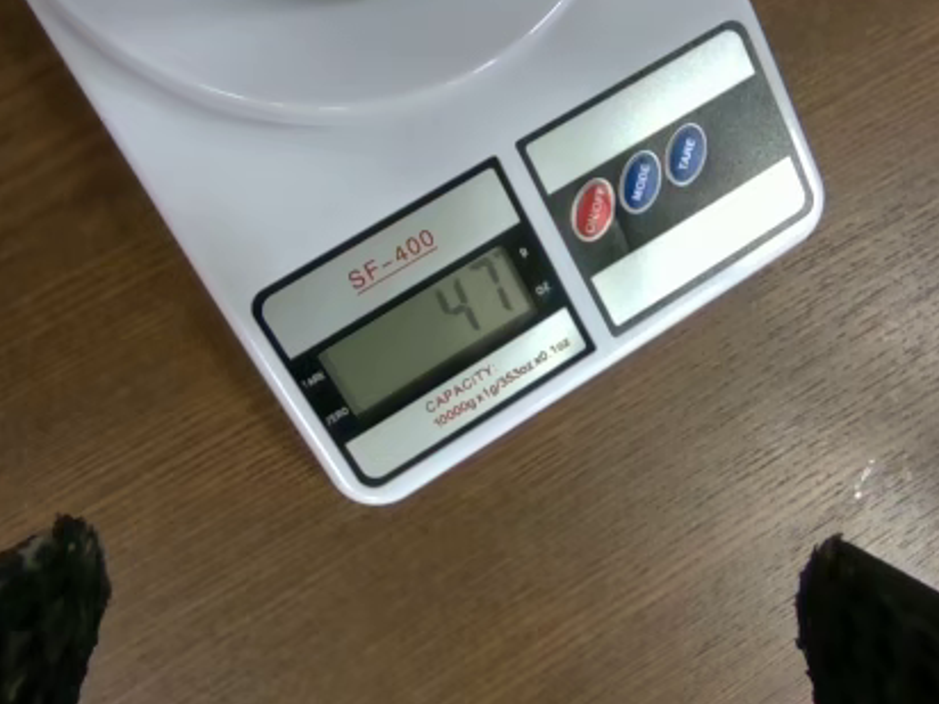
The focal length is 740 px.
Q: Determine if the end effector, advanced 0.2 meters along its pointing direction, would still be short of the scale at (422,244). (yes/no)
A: No.
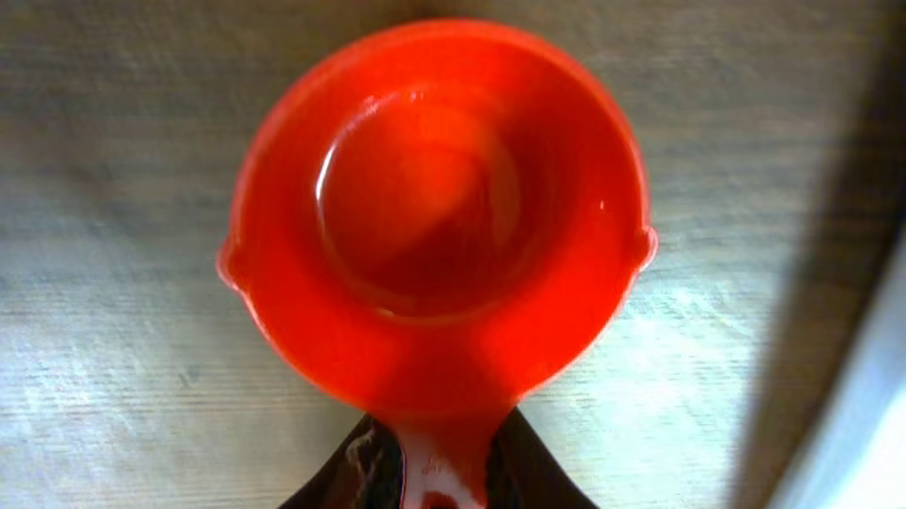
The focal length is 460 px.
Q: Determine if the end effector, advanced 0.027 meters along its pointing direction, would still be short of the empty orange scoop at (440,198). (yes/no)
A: No.
